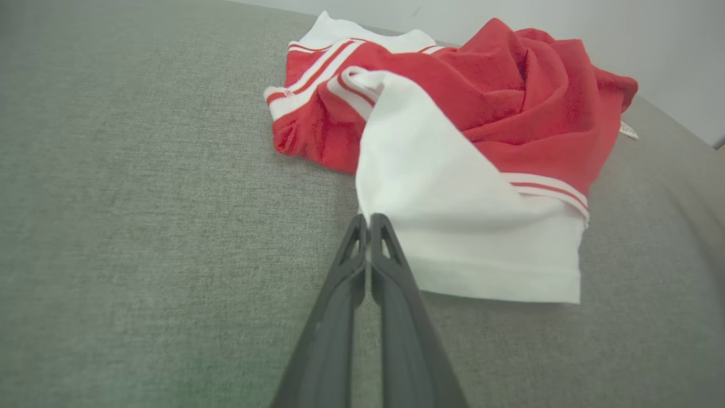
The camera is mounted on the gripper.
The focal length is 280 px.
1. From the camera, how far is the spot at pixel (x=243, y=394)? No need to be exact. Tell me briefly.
4 inches.
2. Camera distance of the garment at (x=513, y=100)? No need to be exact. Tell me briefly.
7 inches from the camera.
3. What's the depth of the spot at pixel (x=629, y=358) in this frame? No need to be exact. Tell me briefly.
5 inches.
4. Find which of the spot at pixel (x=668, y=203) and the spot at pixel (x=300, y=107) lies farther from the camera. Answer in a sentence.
The more distant is the spot at pixel (x=668, y=203).
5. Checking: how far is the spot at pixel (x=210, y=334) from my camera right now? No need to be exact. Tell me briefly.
Looks like 4 inches.
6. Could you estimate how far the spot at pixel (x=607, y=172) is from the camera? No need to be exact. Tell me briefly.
Somewhere near 9 inches.
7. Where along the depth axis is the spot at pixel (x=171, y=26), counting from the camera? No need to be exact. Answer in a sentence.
It's roughly 9 inches from the lens.
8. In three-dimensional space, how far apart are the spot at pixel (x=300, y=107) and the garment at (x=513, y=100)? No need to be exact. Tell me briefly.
Best guess: 6 inches.
